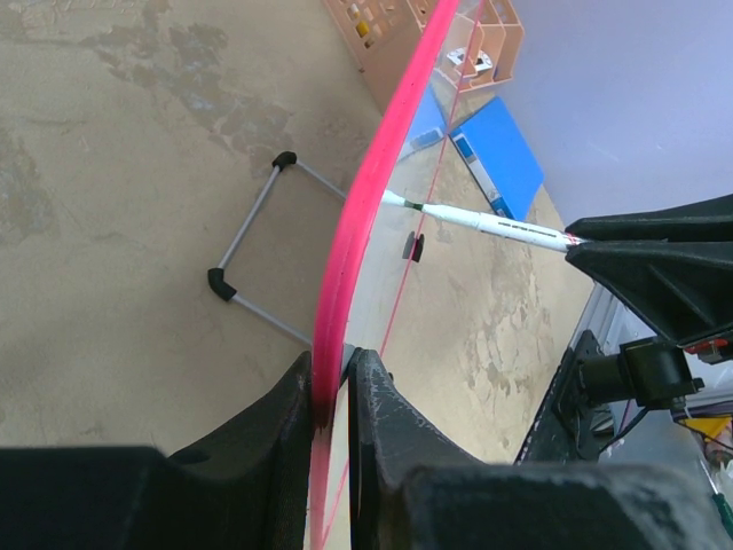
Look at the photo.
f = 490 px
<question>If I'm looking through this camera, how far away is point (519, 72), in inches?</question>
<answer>about 32.5 inches</answer>
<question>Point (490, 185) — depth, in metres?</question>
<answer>about 0.673 metres</answer>
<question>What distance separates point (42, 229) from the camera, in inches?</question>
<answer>about 11.2 inches</answer>
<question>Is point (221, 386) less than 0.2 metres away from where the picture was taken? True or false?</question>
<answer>false</answer>
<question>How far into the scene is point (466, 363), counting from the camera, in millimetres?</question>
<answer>about 532 millimetres</answer>
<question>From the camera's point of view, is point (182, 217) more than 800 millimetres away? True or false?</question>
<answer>false</answer>
